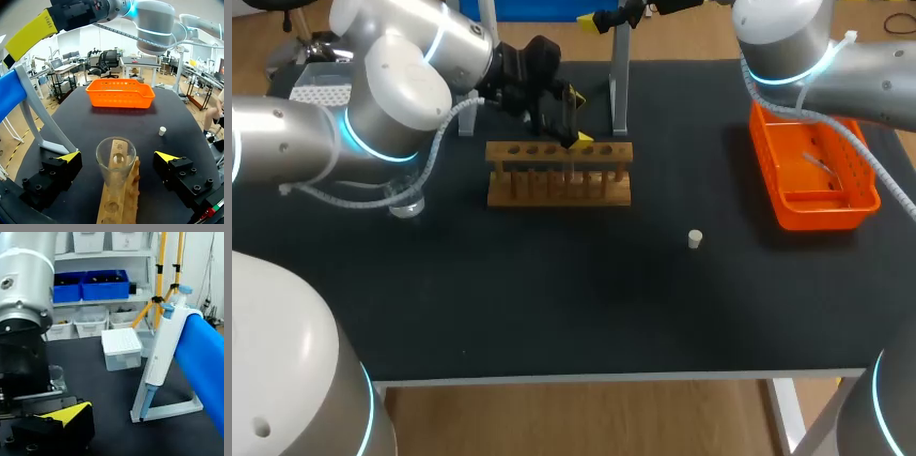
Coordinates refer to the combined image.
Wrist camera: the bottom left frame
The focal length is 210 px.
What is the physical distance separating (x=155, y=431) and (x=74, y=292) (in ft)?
5.036

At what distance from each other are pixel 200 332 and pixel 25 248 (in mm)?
240

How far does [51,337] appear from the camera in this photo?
1.973 meters

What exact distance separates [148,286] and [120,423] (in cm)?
188.2

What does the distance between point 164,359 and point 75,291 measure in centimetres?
158.1

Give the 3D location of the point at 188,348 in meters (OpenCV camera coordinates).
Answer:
(0.094, 0.006, 0.241)

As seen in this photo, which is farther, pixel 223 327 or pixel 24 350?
pixel 223 327

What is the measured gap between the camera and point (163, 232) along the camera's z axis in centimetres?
144.8

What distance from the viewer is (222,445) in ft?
1.092

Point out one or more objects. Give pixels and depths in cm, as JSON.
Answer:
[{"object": "pipette", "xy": [162, 345], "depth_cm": 26.2}]

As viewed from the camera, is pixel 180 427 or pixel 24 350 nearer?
pixel 24 350

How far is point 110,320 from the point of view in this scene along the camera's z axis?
2.037 metres

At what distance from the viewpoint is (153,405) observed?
46.5 centimetres

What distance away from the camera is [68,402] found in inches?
7.73

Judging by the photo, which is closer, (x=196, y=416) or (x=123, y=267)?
(x=196, y=416)

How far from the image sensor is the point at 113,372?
0.580 metres

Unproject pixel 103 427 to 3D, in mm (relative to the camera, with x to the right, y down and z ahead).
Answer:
(-26, 178, 422)

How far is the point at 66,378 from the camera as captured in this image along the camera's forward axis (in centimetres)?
57.1
